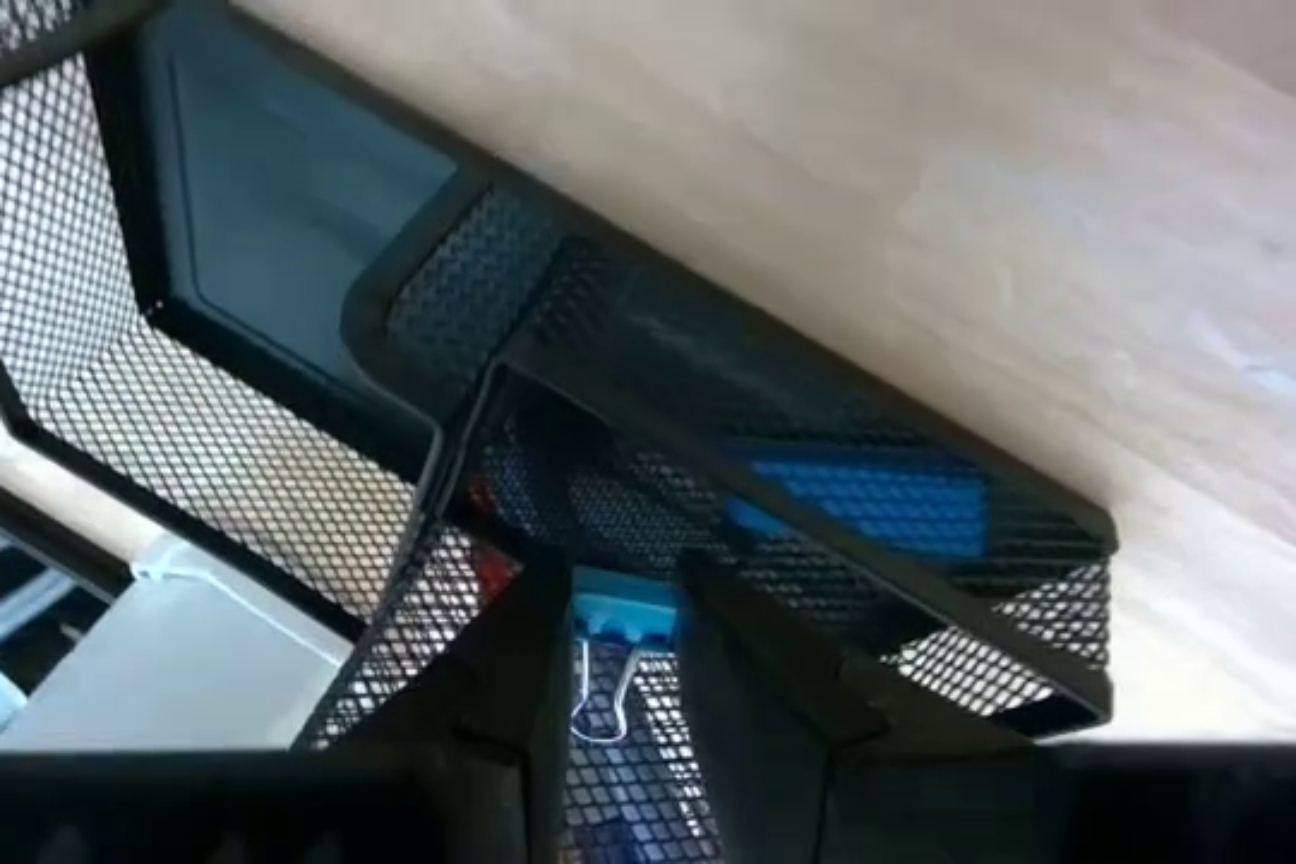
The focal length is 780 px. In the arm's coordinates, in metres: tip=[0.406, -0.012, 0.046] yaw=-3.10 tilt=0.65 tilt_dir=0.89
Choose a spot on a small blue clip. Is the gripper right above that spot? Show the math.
Small blue clip: pixel (618, 630)
Where the gripper would land: (613, 576)
Error right in the image ≈ 0.004 m
Error up in the image ≈ 0.000 m
Image right, in the arm's axes = (cos(yaw), sin(yaw)) = (cos(-3.10), sin(-3.10)) = (-0.999, -0.042)
Image up, in the arm's axes = (-sin(yaw), cos(yaw)) = (0.042, -0.999)
Move = error right · image right + error up · image up = 0.004 · (-0.999, -0.042) + 0.000 · (0.042, -0.999) = (-0.004, 0.000) m
Target = tip + move = (0.406, -0.012) + (-0.004, 0.000) = (0.402, -0.012) m
Distance to move = √((-0.004)² + 0.000²) = 0.004 m
Lined up (within 0.02 m)? 0.004 < 0.02, so yes
